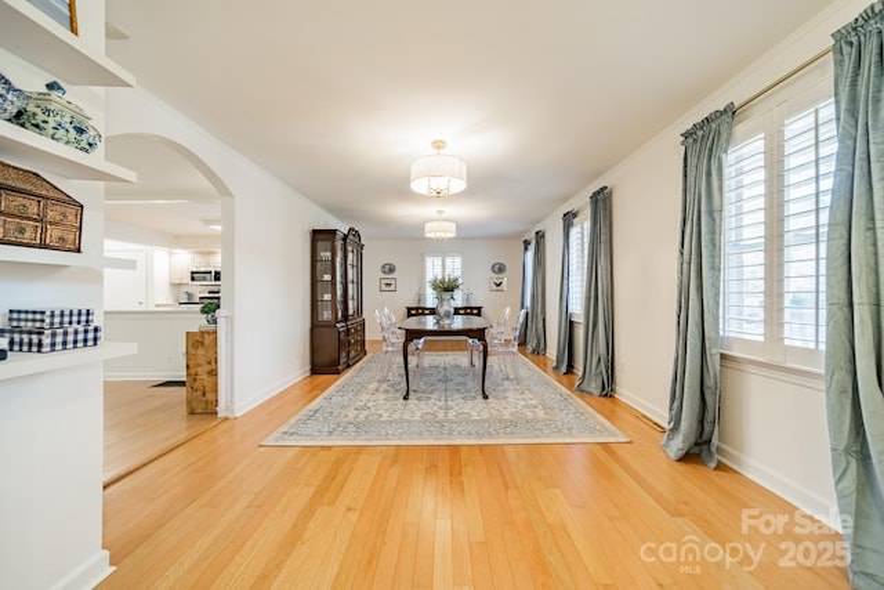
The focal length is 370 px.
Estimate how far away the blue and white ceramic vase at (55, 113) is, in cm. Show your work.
Edges: (18, 107), (102, 142)
Physical size ≈ 30.9 cm
Size in the image = sqrt((102 - 18)^2 + (142 - 107)^2) = 91 px
Distance from the camera = focal length * physical size / size in the image = 370 * 30.9 / 91 = 125.6 cm
